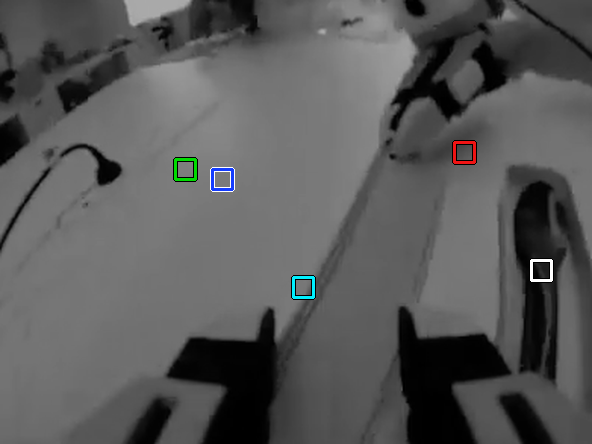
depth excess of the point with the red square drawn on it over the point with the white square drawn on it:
11.2cm
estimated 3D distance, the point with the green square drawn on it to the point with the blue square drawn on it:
5.6cm
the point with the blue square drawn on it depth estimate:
28.2cm
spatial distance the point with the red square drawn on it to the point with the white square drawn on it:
14.4cm
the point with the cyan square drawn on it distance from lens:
18.4cm
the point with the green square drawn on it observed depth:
30.9cm
